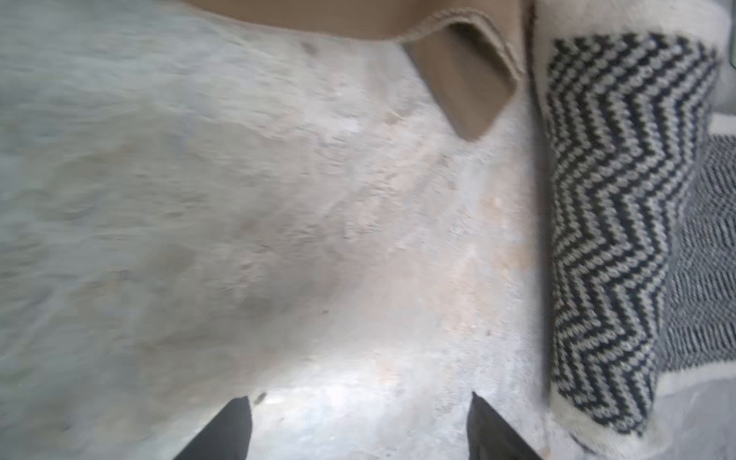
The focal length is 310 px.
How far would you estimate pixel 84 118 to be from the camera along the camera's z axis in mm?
95

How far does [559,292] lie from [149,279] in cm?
20.4

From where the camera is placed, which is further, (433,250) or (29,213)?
(433,250)

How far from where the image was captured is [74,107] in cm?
9.4

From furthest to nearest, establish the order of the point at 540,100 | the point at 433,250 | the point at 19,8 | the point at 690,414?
the point at 690,414 > the point at 540,100 > the point at 433,250 > the point at 19,8

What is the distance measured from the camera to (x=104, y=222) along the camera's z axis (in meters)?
0.099

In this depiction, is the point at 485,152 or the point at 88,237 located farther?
the point at 485,152

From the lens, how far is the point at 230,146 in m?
0.113

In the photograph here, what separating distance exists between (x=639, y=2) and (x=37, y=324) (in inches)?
10.28

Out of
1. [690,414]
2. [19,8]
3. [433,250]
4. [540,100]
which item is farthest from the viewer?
[690,414]

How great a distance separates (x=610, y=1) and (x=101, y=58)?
8.33 inches

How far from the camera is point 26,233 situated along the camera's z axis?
9.1cm

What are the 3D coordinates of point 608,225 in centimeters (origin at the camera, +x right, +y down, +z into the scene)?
(12.4, -0.2, 16.0)

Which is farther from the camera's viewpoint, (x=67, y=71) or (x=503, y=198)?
(x=503, y=198)

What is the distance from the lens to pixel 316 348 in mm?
129

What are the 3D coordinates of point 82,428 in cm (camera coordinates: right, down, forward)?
(-9.0, 5.9, 9.8)

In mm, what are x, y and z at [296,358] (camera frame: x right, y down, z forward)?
(-29, 49, 126)

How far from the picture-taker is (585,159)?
0.532 ft

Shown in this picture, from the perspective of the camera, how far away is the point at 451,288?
15.9cm

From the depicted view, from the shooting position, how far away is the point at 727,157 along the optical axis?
0.948 ft

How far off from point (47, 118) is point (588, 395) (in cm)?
26.5

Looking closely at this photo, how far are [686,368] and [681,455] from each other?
72 millimetres

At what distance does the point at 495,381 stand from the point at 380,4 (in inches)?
7.27
